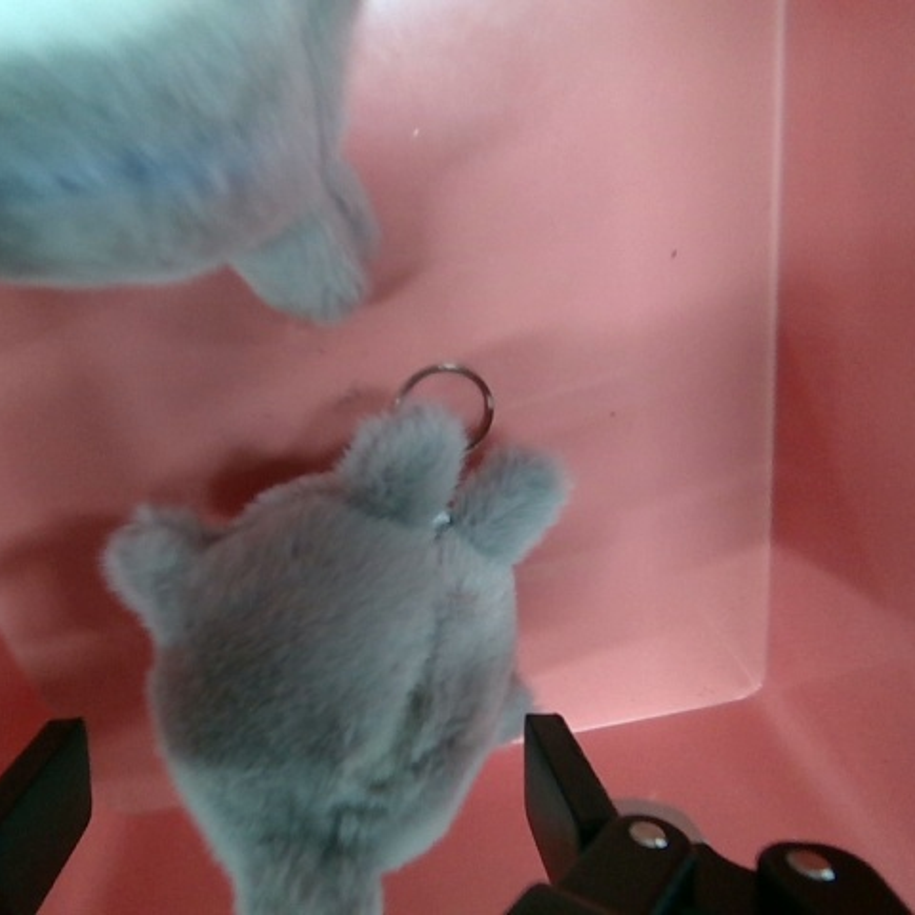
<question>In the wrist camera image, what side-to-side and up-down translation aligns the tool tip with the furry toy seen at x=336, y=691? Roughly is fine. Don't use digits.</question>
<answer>right by one centimetre, up by two centimetres</answer>
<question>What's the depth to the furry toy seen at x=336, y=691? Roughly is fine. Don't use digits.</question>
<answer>fourteen centimetres</answer>
